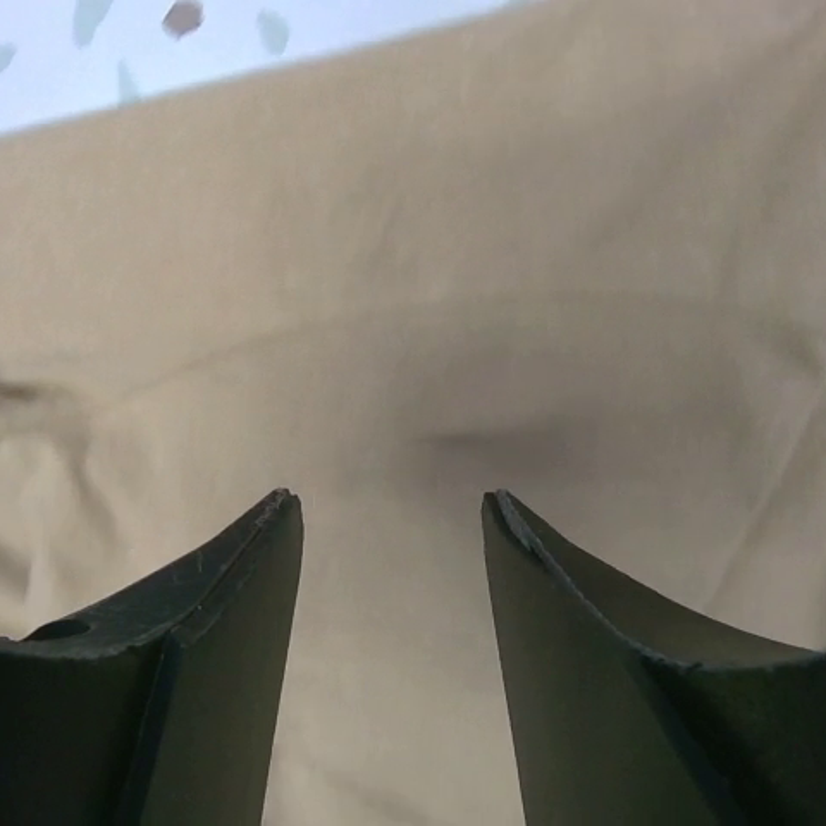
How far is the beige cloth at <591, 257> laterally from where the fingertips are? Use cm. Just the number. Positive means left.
-4.6
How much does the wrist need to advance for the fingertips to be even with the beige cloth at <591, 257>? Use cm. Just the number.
4.6
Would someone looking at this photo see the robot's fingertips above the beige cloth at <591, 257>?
no
